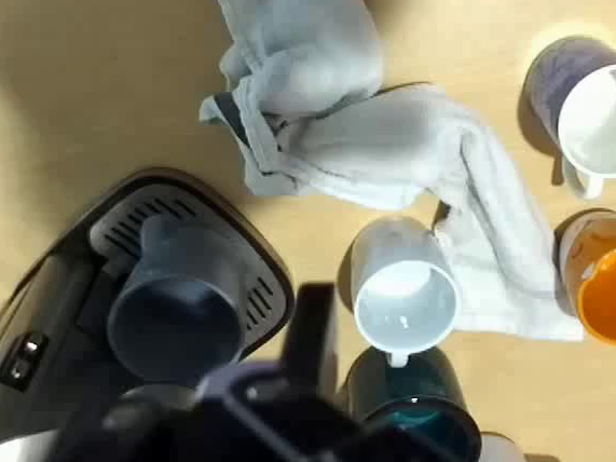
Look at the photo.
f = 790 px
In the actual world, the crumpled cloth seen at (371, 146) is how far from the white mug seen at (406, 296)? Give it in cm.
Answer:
12.2 cm
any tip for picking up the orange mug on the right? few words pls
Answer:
grip gently, keep it upright
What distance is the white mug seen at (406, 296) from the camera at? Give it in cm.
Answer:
59.3 cm
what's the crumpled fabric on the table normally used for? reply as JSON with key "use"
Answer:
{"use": "wiping or drying things"}
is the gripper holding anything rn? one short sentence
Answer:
Nothing can be clearly seen held in the gripper.
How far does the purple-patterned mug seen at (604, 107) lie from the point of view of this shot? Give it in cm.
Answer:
55.3 cm
